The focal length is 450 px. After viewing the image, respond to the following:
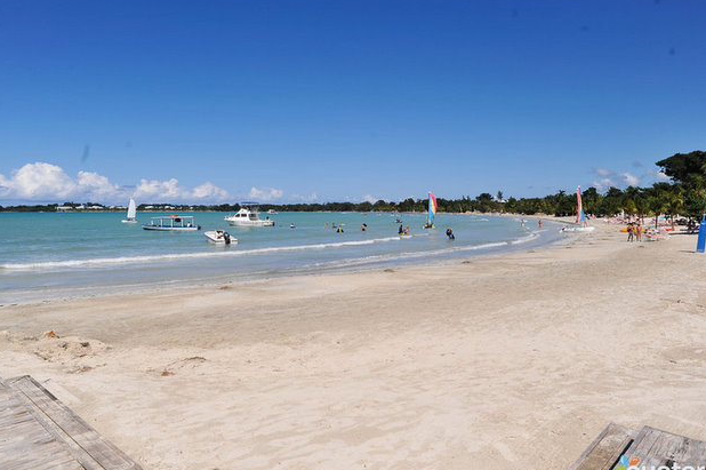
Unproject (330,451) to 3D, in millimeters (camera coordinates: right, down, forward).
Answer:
(-210, 2056, 4304)

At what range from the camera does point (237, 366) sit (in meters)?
7.44

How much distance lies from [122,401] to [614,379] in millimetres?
6441

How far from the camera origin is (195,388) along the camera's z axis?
6.20m

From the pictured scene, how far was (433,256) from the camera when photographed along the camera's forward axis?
1181 inches

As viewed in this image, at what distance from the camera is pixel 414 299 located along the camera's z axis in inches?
536

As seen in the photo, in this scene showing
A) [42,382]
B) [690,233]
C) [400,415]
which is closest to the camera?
[400,415]

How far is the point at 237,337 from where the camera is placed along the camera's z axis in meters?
9.65

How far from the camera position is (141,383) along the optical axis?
251 inches

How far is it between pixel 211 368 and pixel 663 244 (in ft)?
117

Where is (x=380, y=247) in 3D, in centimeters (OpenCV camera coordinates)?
(240, 109, 3842)

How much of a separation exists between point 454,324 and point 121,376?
21.6 feet

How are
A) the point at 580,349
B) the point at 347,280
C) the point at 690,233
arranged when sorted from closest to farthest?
the point at 580,349 < the point at 347,280 < the point at 690,233

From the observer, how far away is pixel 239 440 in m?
4.55

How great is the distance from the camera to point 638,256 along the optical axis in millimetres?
24447

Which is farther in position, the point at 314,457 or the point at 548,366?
the point at 548,366

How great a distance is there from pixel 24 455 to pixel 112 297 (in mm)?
13235

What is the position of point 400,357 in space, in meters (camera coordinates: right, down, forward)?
(0.81, 2.09, 7.68)

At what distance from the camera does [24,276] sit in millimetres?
22538

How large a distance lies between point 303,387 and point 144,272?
20095 mm

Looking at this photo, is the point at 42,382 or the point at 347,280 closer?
the point at 42,382

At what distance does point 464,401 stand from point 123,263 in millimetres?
27358

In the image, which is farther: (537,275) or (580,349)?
(537,275)
